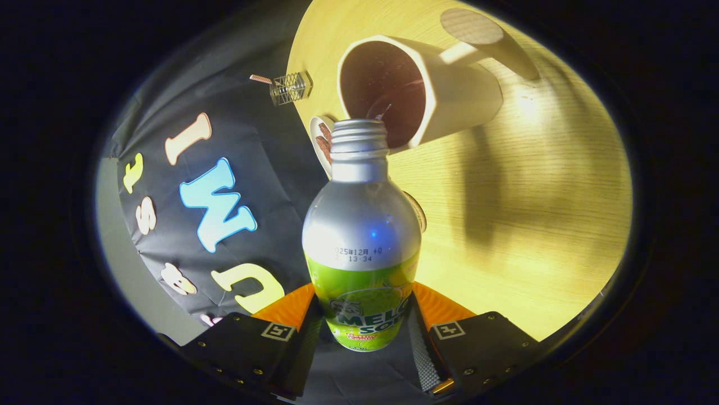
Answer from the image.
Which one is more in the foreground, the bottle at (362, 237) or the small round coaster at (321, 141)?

the bottle

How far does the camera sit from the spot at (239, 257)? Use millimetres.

633 mm

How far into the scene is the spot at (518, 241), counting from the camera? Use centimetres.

16.9 cm

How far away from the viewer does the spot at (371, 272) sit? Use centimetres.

8.0 cm

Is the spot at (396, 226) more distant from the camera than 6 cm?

yes

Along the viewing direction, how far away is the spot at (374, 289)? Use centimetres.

8.5 cm

